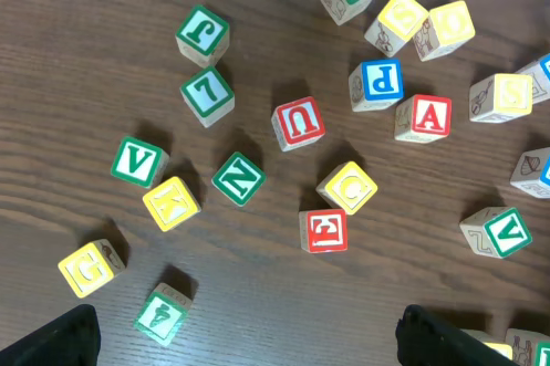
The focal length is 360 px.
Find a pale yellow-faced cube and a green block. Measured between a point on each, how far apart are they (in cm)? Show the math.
Pale yellow-faced cube: pixel (170, 202), depth: about 25.8 cm
Green block: pixel (239, 178), depth: about 26.0 cm
Offset in the image plane: about 5.2 cm
Depth offset = 26.0 - 25.8 = 0.2 cm
Total distance = sqrt(offset in the image plane^2 + depth offset^2) = sqrt(5.2^2 + 0.2^2) = 5.2 cm
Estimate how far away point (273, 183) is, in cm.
29.2
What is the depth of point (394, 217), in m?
0.295
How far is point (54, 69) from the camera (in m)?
0.287
